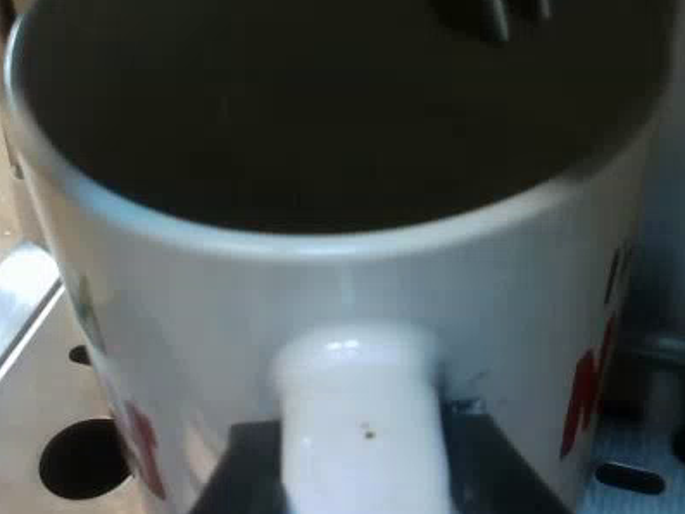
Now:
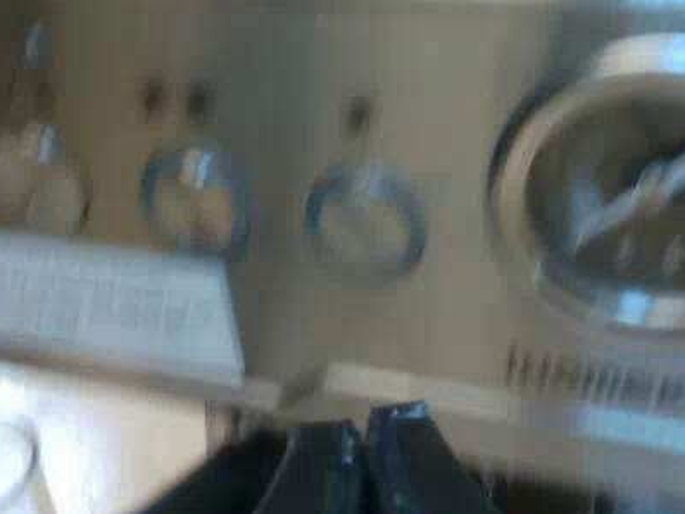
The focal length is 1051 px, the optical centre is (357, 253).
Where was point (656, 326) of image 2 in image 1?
out of view
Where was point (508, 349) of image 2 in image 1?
out of view
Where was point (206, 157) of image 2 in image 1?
out of view
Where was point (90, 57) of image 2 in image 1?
out of view
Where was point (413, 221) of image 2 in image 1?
out of view
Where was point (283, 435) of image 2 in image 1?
out of view
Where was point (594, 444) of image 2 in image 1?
out of view
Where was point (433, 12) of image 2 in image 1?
out of view
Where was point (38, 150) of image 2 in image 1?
out of view
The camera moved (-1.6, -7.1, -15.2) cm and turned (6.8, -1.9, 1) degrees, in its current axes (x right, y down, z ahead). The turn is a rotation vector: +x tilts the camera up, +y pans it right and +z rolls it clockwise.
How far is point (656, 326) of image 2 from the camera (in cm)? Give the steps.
Match in image 1: out of view, so can't triangulate
Depth: about 16.5 cm
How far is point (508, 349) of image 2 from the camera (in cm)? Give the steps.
Match in image 1: out of view, so can't triangulate
Depth: about 17.7 cm
